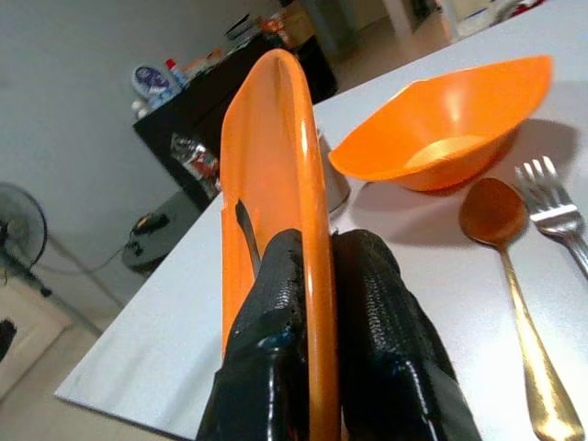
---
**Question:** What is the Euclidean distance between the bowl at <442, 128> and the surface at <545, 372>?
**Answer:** ~10.2 inches.

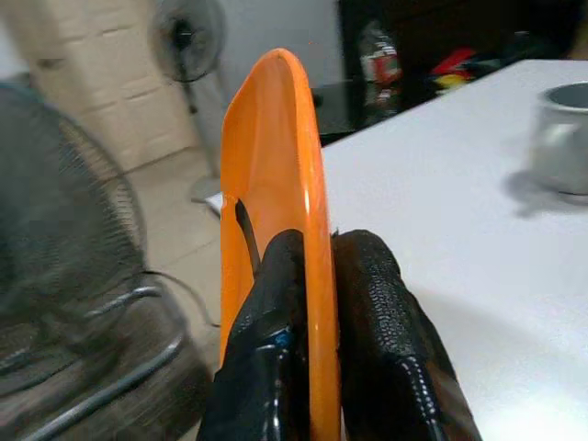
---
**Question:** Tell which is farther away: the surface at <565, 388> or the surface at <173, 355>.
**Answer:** The surface at <173, 355>.

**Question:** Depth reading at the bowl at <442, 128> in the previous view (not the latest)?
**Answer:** ~14.8 inches.

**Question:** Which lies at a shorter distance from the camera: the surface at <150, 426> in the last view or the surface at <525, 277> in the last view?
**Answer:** The surface at <525, 277> in the last view.

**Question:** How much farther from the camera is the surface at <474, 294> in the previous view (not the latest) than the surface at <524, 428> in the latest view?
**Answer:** 1.2 inches.

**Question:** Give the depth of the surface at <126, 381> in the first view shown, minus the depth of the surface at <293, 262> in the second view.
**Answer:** 12.3 inches.

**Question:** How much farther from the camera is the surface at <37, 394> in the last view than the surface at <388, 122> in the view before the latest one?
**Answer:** 6.7 inches.

